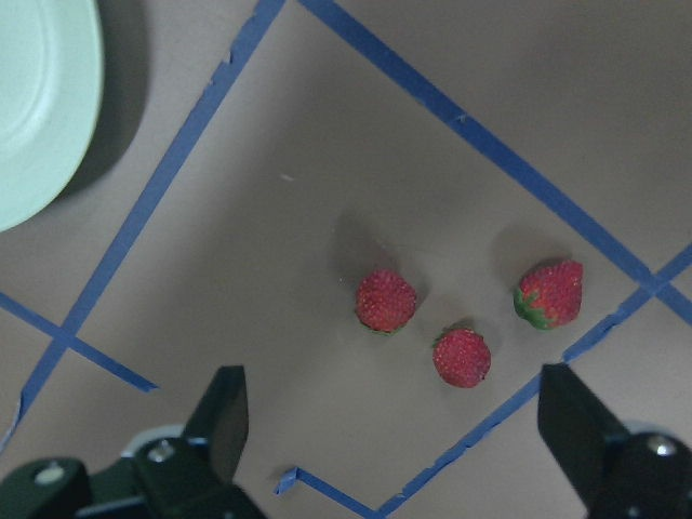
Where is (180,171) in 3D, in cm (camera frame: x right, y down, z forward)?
(-8.8, -4.4, 25.5)

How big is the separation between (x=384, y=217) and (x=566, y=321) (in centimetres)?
10.4

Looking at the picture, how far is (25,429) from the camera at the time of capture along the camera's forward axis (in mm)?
333

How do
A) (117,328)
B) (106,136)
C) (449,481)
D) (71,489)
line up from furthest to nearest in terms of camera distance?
(449,481)
(117,328)
(106,136)
(71,489)

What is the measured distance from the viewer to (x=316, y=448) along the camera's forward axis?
12.81 inches

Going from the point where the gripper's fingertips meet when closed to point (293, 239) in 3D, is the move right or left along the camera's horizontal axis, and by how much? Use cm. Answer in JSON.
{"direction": "left", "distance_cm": 4.3}

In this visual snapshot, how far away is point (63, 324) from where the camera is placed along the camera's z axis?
29.7cm

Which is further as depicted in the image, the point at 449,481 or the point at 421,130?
the point at 449,481

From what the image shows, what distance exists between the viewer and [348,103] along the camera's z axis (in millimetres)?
238

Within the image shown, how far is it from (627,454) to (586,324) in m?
0.193

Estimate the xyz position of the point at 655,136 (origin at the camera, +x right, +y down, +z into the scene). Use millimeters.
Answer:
(142, -57, 237)

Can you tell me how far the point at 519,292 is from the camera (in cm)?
25.7

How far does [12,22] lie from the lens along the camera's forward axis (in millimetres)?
223

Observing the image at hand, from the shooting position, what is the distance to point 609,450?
0.107m

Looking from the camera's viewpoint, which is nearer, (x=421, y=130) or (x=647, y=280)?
(x=421, y=130)

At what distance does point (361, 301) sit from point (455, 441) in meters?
0.127

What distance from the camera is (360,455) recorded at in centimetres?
32.6

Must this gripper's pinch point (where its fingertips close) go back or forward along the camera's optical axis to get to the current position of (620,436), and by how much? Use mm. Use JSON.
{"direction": "back", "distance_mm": 51}

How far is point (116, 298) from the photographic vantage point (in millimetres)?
288

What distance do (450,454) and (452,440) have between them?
1.1cm

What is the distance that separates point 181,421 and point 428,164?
8.77 inches

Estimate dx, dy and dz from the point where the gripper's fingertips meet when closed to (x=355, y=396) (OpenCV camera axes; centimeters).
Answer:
(-1.1, 4.5, 14.8)

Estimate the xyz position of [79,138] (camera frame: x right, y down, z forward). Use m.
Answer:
(-0.125, -0.054, 0.230)

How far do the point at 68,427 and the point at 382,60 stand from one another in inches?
11.85

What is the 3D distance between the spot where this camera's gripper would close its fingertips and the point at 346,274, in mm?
120

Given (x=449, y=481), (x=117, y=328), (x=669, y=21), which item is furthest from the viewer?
(x=449, y=481)

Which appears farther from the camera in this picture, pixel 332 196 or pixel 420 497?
pixel 420 497
